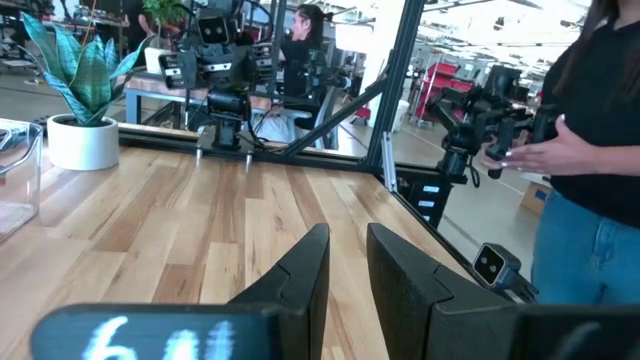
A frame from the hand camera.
[INFO] gap fingertips the dark bar seen at (271, 325): 0.08 m
